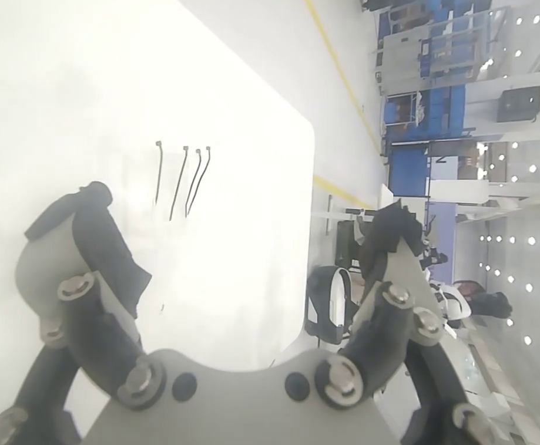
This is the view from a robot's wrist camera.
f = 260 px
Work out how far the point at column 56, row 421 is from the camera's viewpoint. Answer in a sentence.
The distance from the camera to the point at column 56, row 421 is 67 millimeters.
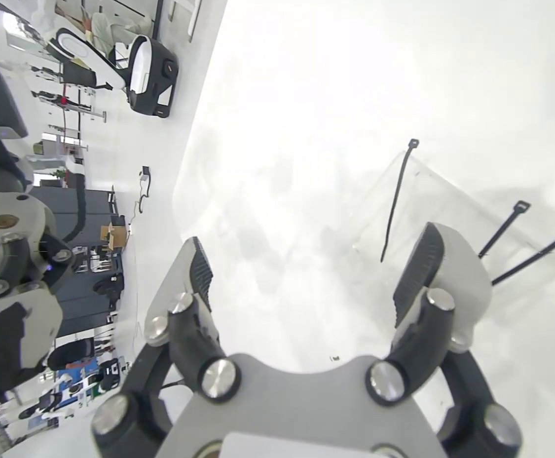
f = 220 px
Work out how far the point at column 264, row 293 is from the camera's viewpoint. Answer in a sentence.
The distance from the camera to the point at column 264, row 293 is 281 millimeters.
